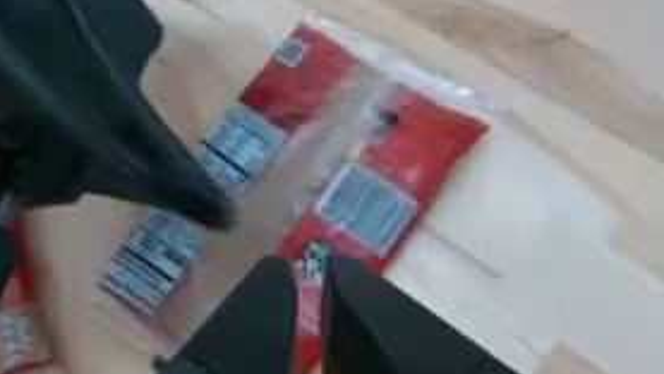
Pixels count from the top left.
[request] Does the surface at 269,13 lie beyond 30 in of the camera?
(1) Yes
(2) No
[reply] (2) No
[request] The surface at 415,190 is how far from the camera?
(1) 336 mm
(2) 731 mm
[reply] (1) 336 mm
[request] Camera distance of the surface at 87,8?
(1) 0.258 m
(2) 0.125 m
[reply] (1) 0.258 m
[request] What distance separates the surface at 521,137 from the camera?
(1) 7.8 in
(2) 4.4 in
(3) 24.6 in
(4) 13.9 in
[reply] (4) 13.9 in
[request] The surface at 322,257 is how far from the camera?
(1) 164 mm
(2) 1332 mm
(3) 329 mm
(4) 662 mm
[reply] (3) 329 mm
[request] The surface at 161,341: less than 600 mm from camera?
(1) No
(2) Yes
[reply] (2) Yes
